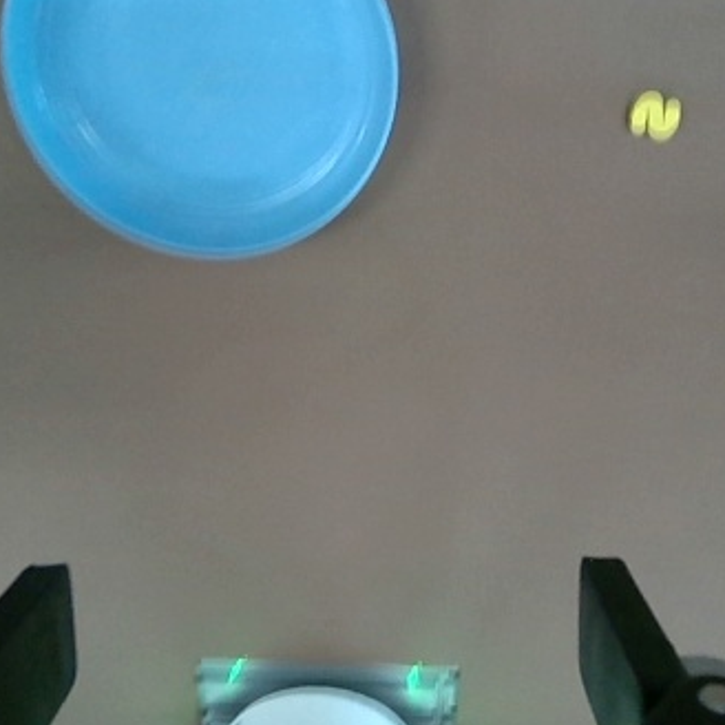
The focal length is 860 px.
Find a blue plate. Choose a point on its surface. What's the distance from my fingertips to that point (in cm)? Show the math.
Where the fingertips would meet: at (331, 576), depth: about 16.4 cm
Blue plate: at (197, 49), depth: about 43.9 cm
Forward = object depth - fingertip depth = 43.9 - 16.4 = 27.5 cm
Right of the fingertips: about -8.6 cm
Down from the fingertips: about -16.6 cm
Straight-line distance = sqrt(forward^2 + right^2 + down^2) = sqrt(27.5^2 + (-8.6)^2 + (-16.6)^2) = 33.3 cm
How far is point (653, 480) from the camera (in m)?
0.555
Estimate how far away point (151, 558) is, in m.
0.592
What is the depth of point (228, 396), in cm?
53.4
